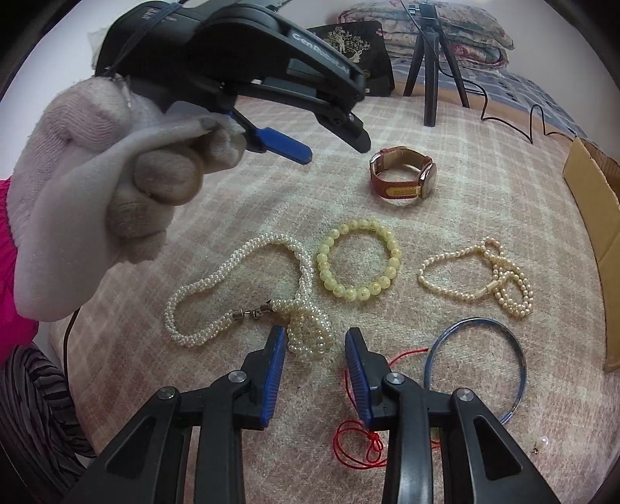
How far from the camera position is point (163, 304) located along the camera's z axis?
179 mm

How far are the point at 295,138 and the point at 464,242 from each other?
236 mm

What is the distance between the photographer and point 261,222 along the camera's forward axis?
0.652 ft

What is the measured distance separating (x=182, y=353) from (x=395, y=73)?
0.732m

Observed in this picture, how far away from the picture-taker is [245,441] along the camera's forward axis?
0.358 feet

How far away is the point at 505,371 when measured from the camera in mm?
94

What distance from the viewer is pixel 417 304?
0.431 ft

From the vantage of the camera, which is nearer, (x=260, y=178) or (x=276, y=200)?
(x=276, y=200)

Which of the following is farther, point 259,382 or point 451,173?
point 451,173

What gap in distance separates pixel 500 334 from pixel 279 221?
0.184 meters

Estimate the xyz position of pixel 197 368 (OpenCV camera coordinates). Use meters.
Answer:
(-0.079, 0.068, 0.140)

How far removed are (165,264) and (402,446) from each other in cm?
23.5

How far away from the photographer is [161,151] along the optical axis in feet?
0.242

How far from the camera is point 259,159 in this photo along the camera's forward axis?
26.1 cm

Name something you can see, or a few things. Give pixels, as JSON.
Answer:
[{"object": "pale yellow round-bead bracelet", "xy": [357, 264]}, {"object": "thick white pearl rope necklace", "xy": [240, 287]}, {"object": "thin blue ring bangle", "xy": [476, 365]}, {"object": "red strap watch", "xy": [403, 176]}]

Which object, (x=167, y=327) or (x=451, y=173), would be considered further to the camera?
(x=451, y=173)

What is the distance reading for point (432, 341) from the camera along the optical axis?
118 mm

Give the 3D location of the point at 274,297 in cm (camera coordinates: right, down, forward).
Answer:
(-2.5, 1.8, 15.7)
